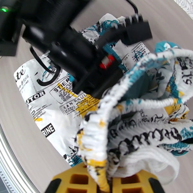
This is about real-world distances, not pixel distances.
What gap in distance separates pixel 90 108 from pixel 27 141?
201 mm

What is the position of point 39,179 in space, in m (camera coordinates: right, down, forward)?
(-0.165, 0.228, 0.288)

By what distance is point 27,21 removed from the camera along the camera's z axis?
110 millimetres

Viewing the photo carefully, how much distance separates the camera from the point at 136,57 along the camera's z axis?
282mm

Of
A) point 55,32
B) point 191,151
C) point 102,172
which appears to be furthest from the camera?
point 191,151

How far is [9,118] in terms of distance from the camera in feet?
1.031

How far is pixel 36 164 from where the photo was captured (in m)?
0.293

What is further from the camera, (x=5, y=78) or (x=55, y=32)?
(x=5, y=78)

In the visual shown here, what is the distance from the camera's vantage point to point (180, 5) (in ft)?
0.996

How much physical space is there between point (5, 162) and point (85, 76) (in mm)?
393

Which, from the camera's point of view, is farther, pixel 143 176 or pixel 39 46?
pixel 39 46

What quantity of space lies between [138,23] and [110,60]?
0.237ft

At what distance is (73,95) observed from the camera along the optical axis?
0.286 meters

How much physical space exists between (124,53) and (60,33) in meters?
0.177

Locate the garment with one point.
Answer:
(59, 95)

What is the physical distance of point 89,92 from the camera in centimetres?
19.6

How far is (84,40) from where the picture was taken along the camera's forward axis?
6.71 inches

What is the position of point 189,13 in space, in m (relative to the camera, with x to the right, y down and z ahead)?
(0.314, -0.291, 0.297)
